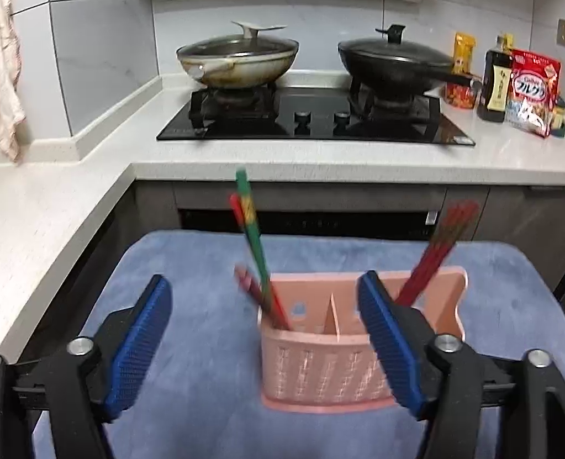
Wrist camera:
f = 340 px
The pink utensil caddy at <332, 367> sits 0.266 m from the camera.
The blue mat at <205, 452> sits 0.280 m from the camera.
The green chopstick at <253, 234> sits 0.258 m from the camera.
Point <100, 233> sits 0.536 m from the camera.
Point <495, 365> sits 0.072 m from the camera.
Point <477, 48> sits 0.983 m from the camera.
